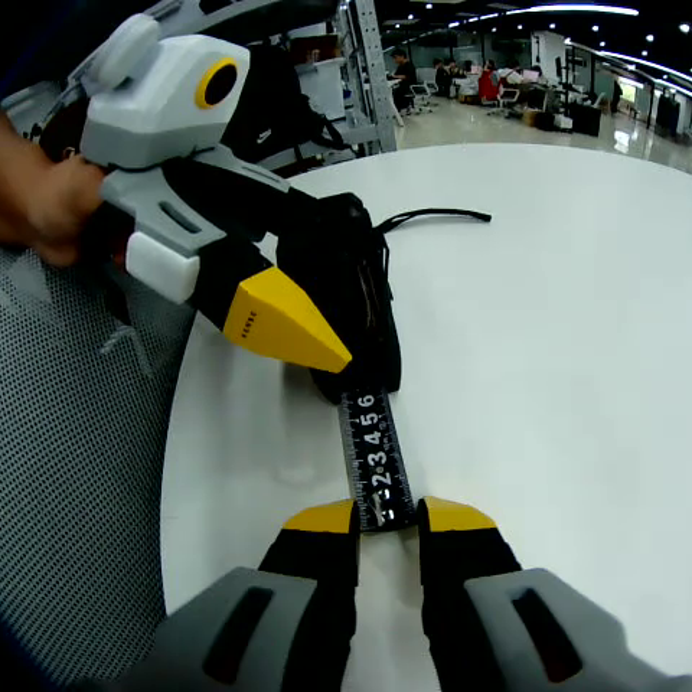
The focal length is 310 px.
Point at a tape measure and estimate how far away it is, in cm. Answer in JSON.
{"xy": [378, 479], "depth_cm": 12.0}
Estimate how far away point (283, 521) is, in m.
0.127
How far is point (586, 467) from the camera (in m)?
0.122
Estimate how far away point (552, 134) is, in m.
2.713
